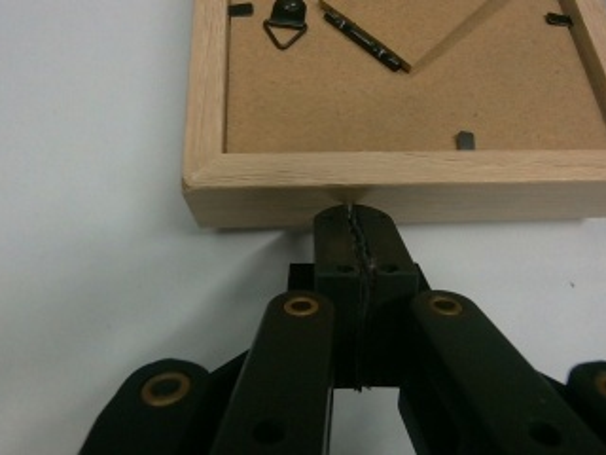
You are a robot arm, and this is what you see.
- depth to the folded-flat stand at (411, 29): 4.6 in
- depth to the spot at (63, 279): 4.5 in
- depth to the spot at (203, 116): 3.9 in
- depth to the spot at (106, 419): 2.0 in
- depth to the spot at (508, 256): 4.7 in
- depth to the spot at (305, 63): 4.4 in
